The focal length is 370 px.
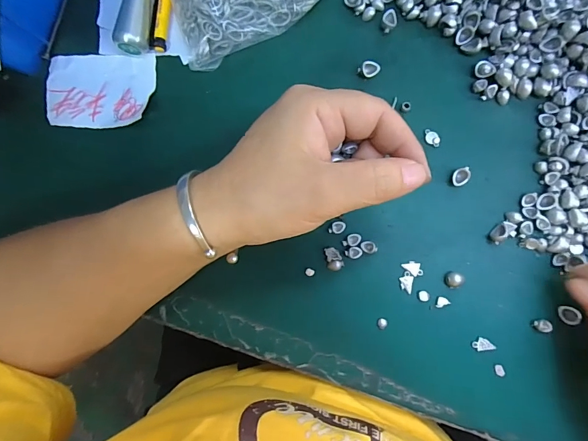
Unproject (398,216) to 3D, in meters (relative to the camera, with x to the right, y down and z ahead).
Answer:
(0.069, -0.002, 0.243)

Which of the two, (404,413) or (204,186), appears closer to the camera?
(204,186)

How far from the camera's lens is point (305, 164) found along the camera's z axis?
0.160 metres

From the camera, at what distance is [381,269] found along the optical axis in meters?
0.241

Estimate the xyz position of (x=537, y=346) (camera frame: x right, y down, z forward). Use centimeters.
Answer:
(15.6, 8.1, 23.4)

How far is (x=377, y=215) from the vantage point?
24.3cm

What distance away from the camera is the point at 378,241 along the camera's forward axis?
242mm

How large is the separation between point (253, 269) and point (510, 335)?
0.173m

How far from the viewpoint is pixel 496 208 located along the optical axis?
242 millimetres

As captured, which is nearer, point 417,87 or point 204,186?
point 204,186

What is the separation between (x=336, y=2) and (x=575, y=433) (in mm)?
322

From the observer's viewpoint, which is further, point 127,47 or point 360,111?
point 127,47

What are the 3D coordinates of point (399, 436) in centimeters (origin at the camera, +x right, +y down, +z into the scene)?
(6.0, 12.3, 20.9)

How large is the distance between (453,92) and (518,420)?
217mm

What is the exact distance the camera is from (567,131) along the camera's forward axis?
0.232 metres

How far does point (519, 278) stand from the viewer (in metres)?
0.238

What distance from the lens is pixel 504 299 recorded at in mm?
238

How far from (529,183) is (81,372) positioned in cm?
39.1

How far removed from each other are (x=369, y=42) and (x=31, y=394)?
0.933 feet

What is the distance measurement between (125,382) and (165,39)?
0.328 m

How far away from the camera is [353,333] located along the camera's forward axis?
0.797 feet
